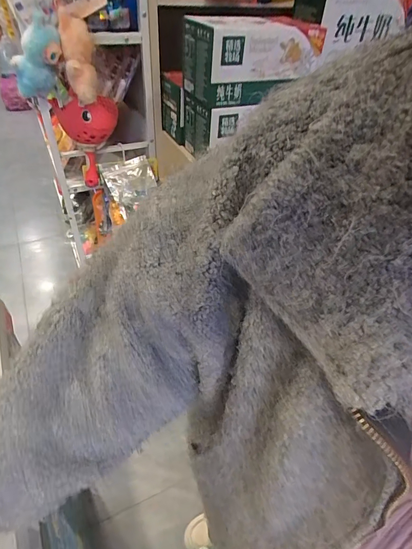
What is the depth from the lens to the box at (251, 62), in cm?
74.5
